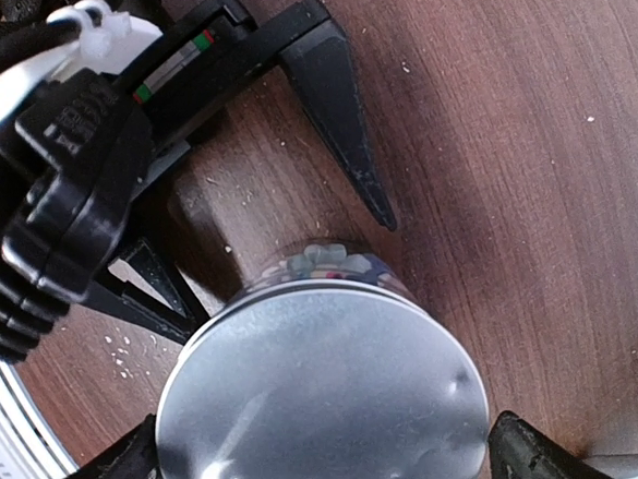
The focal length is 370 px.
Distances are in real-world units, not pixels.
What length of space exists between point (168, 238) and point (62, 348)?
0.112 m

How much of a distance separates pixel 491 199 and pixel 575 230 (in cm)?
5.8

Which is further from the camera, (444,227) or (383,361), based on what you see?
(444,227)

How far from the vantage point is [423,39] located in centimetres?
16.3

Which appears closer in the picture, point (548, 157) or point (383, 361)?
point (383, 361)

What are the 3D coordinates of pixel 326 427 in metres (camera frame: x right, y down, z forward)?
(0.002, 0.043, 0.078)

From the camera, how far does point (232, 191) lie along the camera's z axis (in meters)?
0.175

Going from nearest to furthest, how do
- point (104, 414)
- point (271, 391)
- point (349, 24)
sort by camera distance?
1. point (271, 391)
2. point (349, 24)
3. point (104, 414)

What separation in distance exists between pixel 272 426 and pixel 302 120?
0.136m

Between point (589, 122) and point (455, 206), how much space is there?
10.1 cm

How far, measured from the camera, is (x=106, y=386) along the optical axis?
0.193 meters

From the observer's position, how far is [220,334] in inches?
3.06

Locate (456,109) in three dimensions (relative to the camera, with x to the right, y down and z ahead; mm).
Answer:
(68, -64, 167)

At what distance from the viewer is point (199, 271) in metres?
0.181

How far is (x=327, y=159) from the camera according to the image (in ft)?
0.565

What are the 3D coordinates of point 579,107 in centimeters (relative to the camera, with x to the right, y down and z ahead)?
(14.7, -7.5, 16.4)

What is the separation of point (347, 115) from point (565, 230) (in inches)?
5.74

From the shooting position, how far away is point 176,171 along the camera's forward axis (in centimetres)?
17.5

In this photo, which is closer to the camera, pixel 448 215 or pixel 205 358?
pixel 205 358

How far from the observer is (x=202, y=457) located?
0.078 meters

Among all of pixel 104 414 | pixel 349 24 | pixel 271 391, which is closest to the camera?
pixel 271 391

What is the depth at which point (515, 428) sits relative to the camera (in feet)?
0.254

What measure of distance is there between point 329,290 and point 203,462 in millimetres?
55
